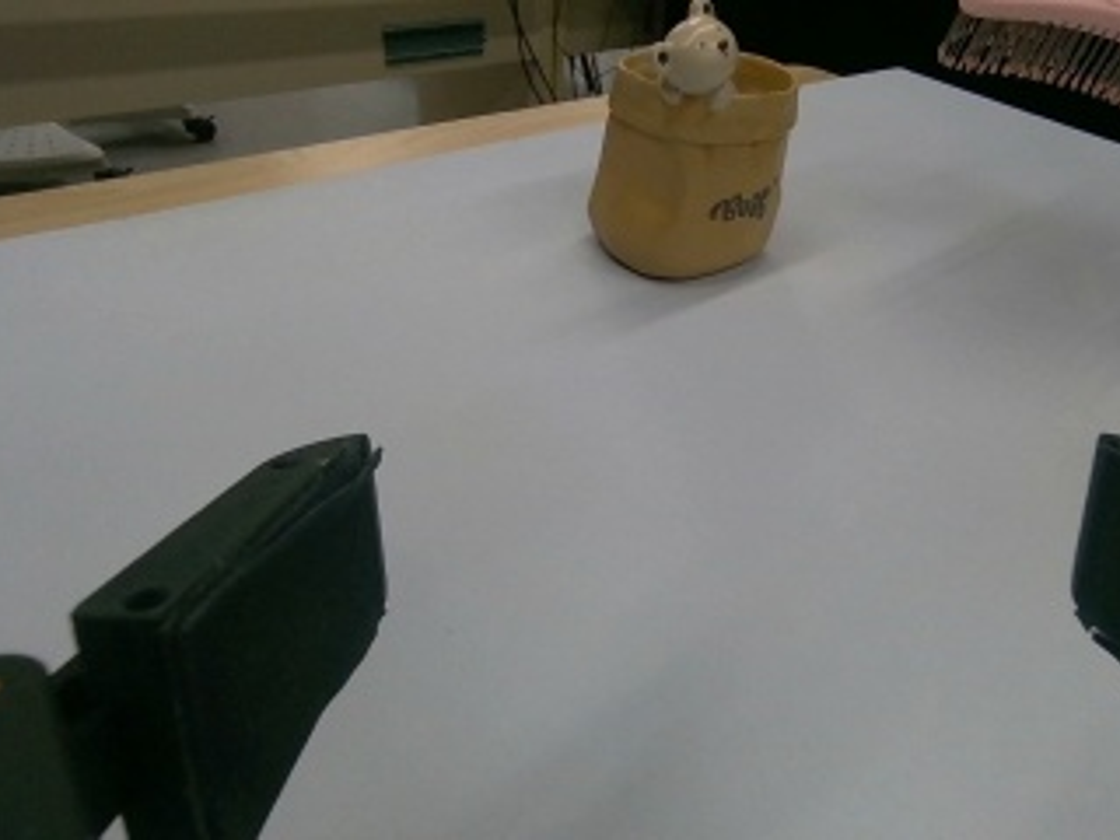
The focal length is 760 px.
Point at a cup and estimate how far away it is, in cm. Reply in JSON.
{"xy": [698, 166], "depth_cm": 29.6}
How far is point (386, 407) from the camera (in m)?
0.247
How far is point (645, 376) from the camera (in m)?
0.275
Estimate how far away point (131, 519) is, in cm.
20.1
